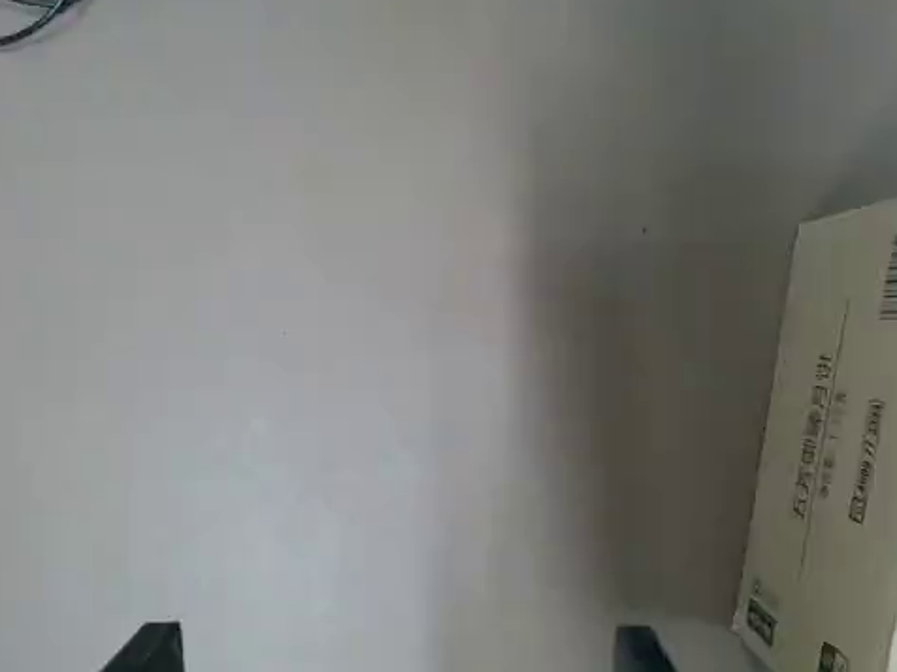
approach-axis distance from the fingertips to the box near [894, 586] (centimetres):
25
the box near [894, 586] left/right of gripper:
right
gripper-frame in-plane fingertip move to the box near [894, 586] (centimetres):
right 26 / down 9
